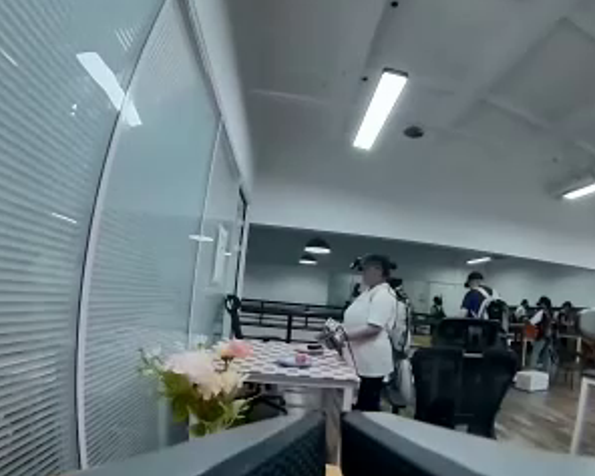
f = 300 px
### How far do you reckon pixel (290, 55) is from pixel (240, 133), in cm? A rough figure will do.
About 105 cm.

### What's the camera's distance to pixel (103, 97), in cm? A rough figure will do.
78 cm, roughly.

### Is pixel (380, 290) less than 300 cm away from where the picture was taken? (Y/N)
Y.

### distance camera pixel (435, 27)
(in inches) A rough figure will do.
It's about 97 in away.

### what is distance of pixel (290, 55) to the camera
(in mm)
It's 2978 mm away.

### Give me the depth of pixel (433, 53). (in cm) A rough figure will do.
I'd say 279 cm.

